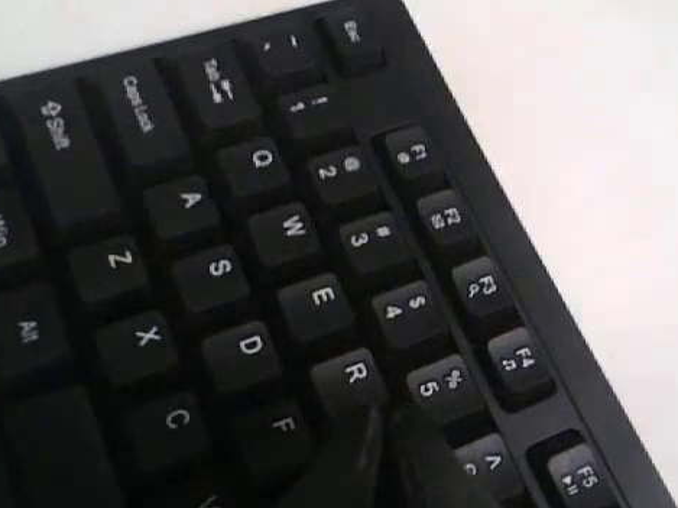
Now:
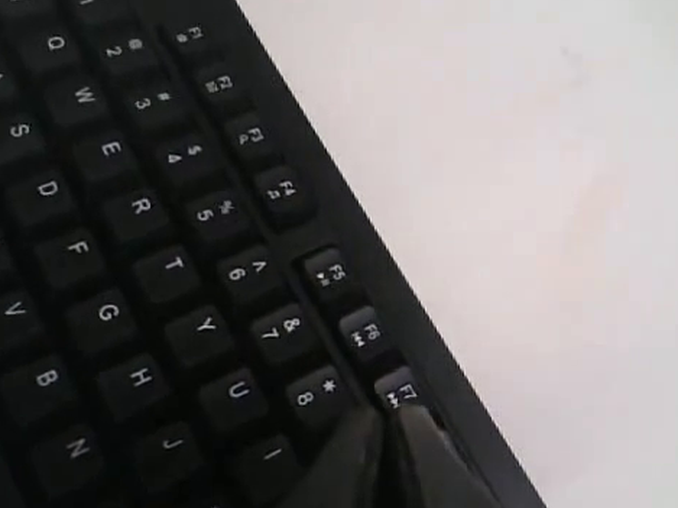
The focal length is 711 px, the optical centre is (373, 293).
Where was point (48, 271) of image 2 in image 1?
[246, 458]
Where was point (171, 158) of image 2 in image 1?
[387, 314]
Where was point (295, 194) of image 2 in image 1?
[530, 370]
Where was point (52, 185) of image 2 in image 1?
[253, 344]
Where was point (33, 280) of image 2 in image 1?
[227, 466]
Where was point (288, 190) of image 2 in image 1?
[522, 363]
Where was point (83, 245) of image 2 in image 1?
[285, 425]
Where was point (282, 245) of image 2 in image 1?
[512, 434]
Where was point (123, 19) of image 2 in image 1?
[336, 131]
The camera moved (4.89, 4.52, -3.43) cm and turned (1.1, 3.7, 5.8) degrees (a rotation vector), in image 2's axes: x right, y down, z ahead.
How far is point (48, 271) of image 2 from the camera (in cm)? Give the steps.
Same point in image 1: (246, 458)
Lens distortion: small
Corrected for the turn = (246, 458) rotated by (-1.1, -3.7, -5.8) degrees = (216, 489)
Shift in y = 489 - 271 = 218 px
Pixels from centre = 489 - 293 = 196 px
Depth = (focal length × move down - pixels from centre × move ahead) / shift = (711 × 4.52 - 196 × (-3.43)) / 218 = (3213.72 - (-672.28)) / 218 = 3886 / 218 = 17.8 cm
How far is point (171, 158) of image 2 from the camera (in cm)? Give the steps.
Same point in image 1: (387, 314)
Lens distortion: small
Corrected for the turn = (387, 314) rotated by (-1.1, -3.7, -5.8) degrees = (344, 328)
Shift in x = 344 - 171 = 173 px
Pixels from centre = 344 - 373 = -29 px
Depth = (focal length × move right - pixels from centre × move ahead) / shift = (711 × 4.89 - (-29) × (-3.43)) / 173 = (3476.79 - 99.47) / 173 = 3377.32 / 173 = 19.5 cm
